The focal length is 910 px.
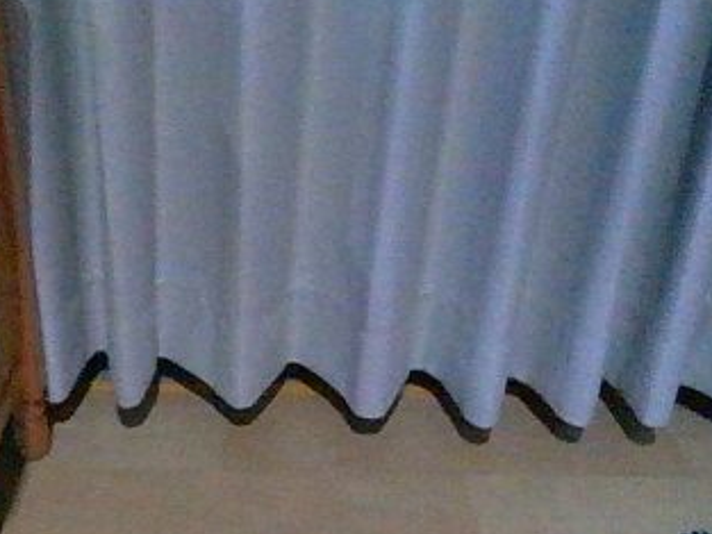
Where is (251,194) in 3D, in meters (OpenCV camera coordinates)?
(-0.105, -0.072, 0.907)

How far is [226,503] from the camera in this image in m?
0.91

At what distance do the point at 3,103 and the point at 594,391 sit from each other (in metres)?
0.68

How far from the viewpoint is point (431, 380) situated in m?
1.16

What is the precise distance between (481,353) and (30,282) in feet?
1.55

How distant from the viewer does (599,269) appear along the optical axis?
0.96 m

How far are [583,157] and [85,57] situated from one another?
49.2 centimetres

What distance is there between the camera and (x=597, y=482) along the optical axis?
3.292 feet

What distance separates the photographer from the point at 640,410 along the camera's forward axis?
1.04 metres

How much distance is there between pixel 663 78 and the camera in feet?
2.83

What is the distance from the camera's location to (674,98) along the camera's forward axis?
2.854ft

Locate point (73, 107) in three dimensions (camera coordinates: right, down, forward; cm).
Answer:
(-27.0, -15.3, 86.0)

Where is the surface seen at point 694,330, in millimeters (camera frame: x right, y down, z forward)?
(377, 75, 1079)

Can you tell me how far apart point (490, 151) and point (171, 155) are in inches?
12.25

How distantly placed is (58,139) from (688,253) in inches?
24.70

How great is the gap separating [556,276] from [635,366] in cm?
14.3

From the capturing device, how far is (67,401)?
105.6 centimetres

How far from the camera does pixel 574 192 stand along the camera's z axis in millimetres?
964
